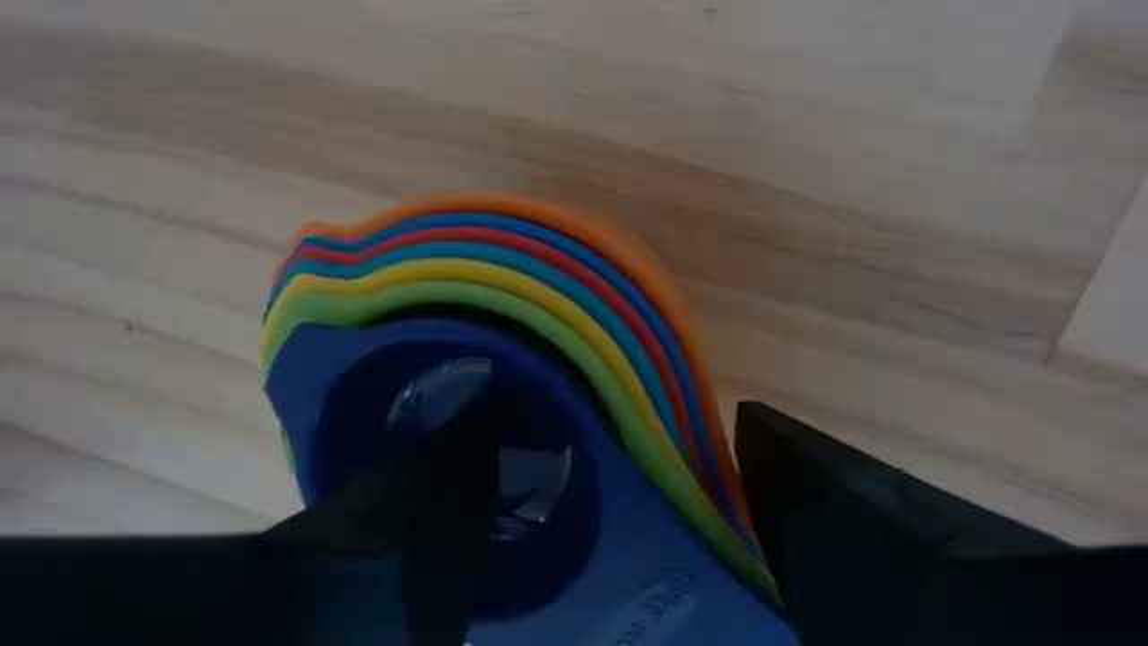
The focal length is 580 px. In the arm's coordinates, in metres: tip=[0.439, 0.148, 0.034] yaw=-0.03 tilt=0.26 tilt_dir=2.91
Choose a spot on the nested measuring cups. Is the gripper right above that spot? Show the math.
Nested measuring cups: pixel (522, 413)
Where the gripper would land: (631, 429)
Offset right in the picture ≈ -0.015 m
Offset up in the picture ≈ 0.009 m
Picture right, in the arm's axes = (cos(yaw), sin(yaw)) = (cos(-0.03), sin(-0.03)) = (1.000, -0.030)
Picture up, in the arm's axes = (-sin(yaw), cos(yaw)) = (0.030, 1.000)
Move = offset right × picture right + offset up × picture up = -0.015 × (1.000, -0.030) + 0.009 × (0.030, 1.000) = (-0.015, 0.009) m
Goal = tip + move = (0.439, 0.148) + (-0.015, 0.009) = (0.424, 0.157) m
Distance to move = √((-0.015)² + 0.009²) = 0.017 m
Lined up (within 0.02 m)? 0.017 < 0.02, so yes
